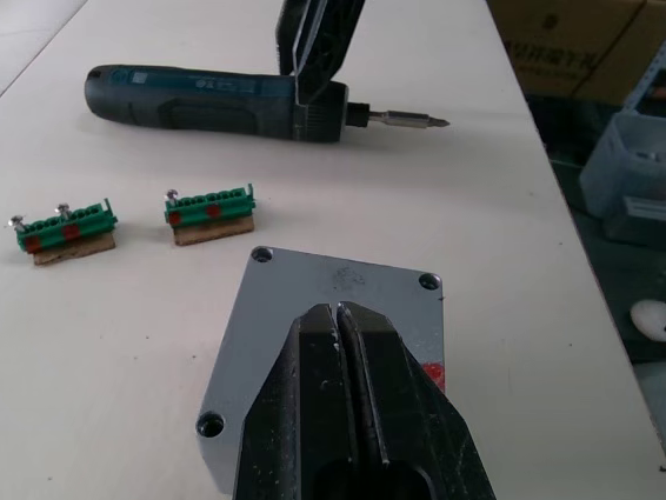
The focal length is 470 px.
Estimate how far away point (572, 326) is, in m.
0.227
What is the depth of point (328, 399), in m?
0.065
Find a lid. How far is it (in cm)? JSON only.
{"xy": [314, 28], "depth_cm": 23.9}
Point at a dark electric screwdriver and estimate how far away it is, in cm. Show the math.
Position in the image: (154, 97)
Edge pixels: (84, 89), (447, 121)
Apparent span = √((447 − 84)² + (121 − 89)²) = 364 px
True span ≈ 23.8 cm
Depth = focal length × true span / apparent span = 470 × 23.8 / 364 = 30.7 cm
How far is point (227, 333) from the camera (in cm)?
15.5
